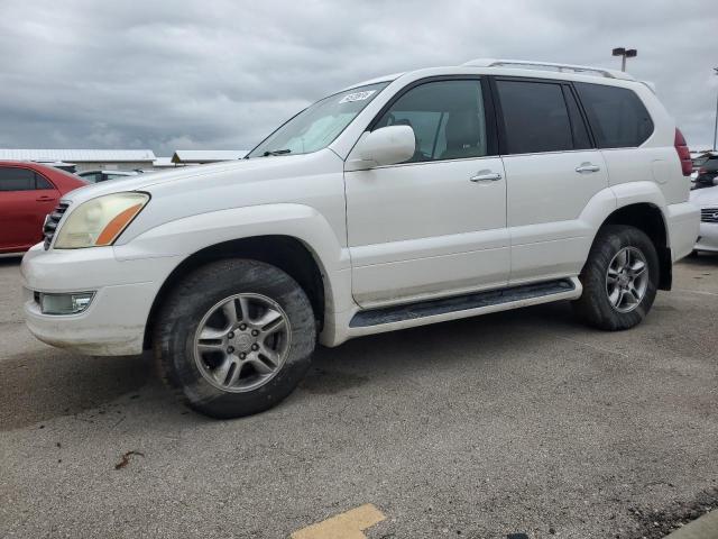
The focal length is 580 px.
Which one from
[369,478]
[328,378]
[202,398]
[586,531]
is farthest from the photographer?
[328,378]

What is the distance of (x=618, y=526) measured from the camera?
206cm

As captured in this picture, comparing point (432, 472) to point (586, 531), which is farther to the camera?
point (432, 472)

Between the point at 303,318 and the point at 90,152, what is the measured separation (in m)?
60.7

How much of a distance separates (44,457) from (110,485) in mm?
467

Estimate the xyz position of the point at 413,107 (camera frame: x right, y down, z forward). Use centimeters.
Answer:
(33, -99, 355)

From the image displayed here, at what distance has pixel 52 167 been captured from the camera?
8656 mm

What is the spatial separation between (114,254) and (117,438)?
2.97ft

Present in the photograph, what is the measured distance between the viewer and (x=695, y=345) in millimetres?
4098

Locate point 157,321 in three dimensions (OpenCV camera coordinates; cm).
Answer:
(-98, 25, 283)

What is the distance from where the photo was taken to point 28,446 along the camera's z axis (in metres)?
2.74

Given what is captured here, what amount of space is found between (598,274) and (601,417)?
155 centimetres

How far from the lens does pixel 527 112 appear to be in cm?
394

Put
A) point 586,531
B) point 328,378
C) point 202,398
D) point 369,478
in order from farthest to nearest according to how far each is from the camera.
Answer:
point 328,378
point 202,398
point 369,478
point 586,531

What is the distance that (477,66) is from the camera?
3.82 metres

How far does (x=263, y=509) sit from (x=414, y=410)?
110 centimetres

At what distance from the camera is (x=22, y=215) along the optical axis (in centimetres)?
812

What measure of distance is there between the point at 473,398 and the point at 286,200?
1.49 metres

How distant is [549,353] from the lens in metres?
3.97

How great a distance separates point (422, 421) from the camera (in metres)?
2.93

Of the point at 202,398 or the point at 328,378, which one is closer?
the point at 202,398

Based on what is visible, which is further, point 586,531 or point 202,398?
point 202,398

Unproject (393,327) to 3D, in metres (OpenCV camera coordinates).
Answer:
(0.20, 0.33, 3.32)
